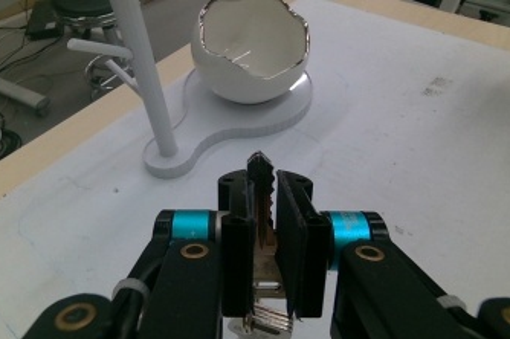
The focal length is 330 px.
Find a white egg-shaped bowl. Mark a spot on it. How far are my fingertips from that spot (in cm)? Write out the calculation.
Where the fingertips would meet: pixel (259, 205), depth: about 11.4 cm
White egg-shaped bowl: pixel (249, 45), depth: about 41.7 cm
Ahead = object depth - fingertip depth = 41.7 - 11.4 = 30.3 cm
Right of the fingertips: about 1.4 cm
Down from the fingertips: about -18.2 cm
Total distance = sqrt(ahead^2 + right^2 + down^2) = sqrt(30.3^2 + 1.4^2 + (-18.2)^2) = 35.4 cm
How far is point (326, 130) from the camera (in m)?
0.39
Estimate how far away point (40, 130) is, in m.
1.39
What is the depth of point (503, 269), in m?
0.28
